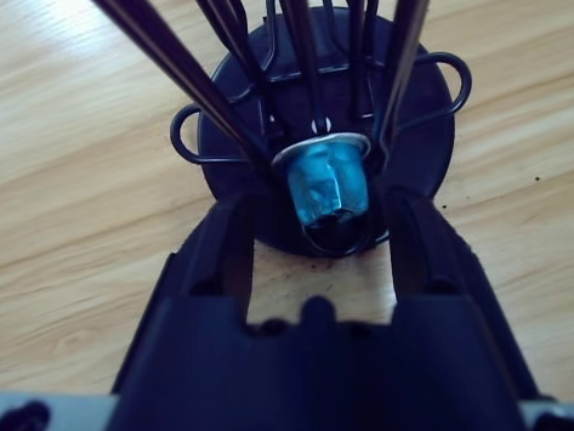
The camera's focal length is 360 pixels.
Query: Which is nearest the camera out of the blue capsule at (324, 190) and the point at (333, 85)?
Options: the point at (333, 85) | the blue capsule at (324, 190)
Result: the blue capsule at (324, 190)
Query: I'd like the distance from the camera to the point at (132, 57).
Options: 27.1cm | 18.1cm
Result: 18.1cm
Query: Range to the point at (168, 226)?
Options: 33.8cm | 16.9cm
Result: 16.9cm
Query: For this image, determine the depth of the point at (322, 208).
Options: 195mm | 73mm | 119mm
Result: 119mm
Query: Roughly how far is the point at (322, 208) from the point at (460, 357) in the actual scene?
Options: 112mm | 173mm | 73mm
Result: 73mm
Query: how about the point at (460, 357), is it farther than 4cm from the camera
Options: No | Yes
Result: Yes
